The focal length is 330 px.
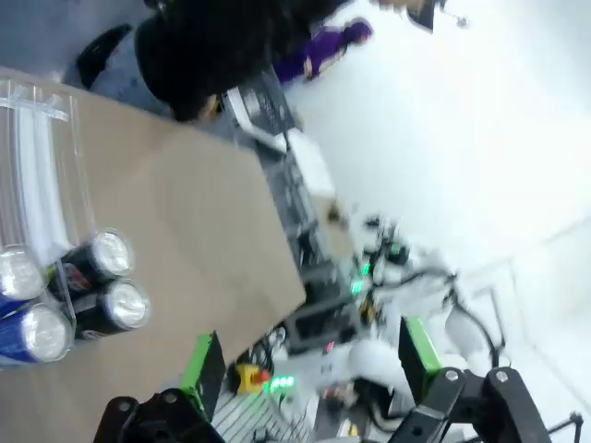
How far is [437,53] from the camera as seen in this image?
3.411 metres

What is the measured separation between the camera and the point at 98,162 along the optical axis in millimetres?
520

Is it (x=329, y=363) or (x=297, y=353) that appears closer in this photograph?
(x=329, y=363)

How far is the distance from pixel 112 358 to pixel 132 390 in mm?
59

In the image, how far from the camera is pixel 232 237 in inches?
35.28

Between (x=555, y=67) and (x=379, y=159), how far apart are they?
104.91 inches

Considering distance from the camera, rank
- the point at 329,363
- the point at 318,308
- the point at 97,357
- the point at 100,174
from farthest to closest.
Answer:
the point at 318,308, the point at 329,363, the point at 100,174, the point at 97,357

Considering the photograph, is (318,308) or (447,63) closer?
(318,308)

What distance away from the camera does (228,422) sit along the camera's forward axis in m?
0.778

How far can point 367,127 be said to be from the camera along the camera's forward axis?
3750 mm

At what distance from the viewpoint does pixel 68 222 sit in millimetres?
426

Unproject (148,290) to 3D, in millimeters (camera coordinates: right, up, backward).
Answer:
(-258, -111, -543)

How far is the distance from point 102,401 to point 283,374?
73.8 centimetres

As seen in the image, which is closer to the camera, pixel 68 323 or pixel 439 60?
pixel 68 323

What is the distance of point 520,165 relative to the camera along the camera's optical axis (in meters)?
3.208

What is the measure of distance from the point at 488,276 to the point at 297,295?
3.177 m

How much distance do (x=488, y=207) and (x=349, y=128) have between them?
1.867 meters

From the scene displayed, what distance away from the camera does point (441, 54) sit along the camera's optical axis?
3.392 metres

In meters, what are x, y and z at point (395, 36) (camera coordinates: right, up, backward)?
(1.226, 2.337, -3.537)

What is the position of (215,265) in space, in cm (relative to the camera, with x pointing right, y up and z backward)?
(-18.8, -9.0, -77.1)

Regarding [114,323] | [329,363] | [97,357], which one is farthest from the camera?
[329,363]

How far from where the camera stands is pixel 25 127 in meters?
0.375

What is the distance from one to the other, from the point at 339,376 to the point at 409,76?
11.867 ft
